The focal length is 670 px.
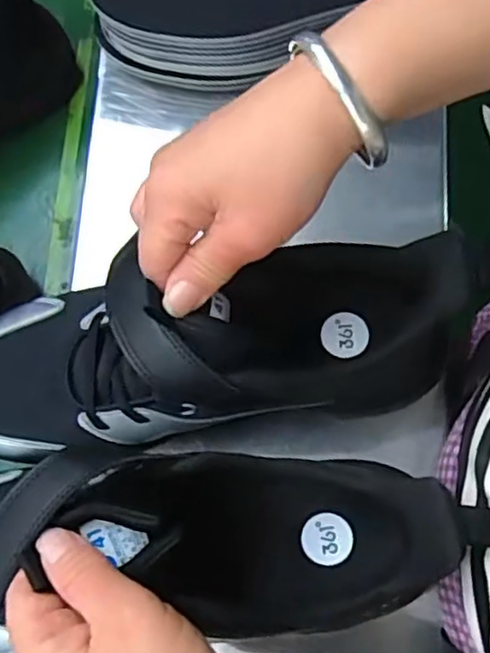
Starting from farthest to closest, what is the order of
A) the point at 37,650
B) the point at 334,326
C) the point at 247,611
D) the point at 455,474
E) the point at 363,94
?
the point at 334,326, the point at 455,474, the point at 247,611, the point at 363,94, the point at 37,650

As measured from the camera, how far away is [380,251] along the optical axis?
1.092ft

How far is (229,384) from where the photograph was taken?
28.8 centimetres

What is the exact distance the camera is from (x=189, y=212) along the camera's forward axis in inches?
10.00

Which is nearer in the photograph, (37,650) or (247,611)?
(37,650)

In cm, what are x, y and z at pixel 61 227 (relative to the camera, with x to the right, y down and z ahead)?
(-12.5, -6.7, 46.1)

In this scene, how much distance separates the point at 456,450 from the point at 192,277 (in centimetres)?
16.8

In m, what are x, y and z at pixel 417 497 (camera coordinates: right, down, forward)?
(0.071, 0.070, 0.271)

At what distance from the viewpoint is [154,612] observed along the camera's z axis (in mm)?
217

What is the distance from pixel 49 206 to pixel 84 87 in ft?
0.303

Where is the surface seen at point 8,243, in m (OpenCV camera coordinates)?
(-0.160, -0.056, 0.457)

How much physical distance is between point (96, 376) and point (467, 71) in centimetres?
21.5

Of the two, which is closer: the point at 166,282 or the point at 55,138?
the point at 166,282

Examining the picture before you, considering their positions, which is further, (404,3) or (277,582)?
(277,582)

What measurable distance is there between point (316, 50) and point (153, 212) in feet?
0.270

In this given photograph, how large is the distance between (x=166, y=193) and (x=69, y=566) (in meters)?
0.142

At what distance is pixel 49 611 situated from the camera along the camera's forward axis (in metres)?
0.234

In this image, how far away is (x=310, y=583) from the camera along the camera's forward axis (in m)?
0.343

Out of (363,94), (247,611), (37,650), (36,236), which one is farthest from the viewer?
(36,236)

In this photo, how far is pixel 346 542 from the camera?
0.349m

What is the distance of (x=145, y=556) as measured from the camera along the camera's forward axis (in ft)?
0.861

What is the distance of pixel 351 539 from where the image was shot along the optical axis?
0.350 meters

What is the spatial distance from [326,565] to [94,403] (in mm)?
148
